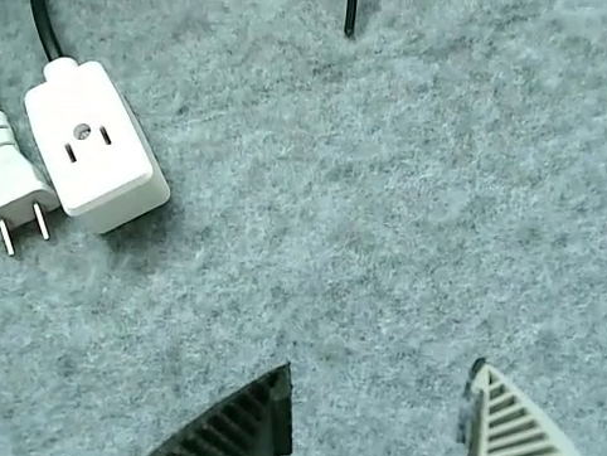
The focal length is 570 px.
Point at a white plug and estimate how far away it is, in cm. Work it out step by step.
Location: (108, 179)
Opposite edges: (49, 63), (128, 221)
Apparent size = sqrt((128 - 49)^2 + (221 - 63)^2) = 177 px
Physical size ≈ 5.8 cm
Depth = focal length * physical size / apparent size = 570 * 5.8 / 177 = 18.7 cm
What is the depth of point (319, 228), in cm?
18.5
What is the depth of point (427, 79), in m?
0.192
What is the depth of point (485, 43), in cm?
19.3
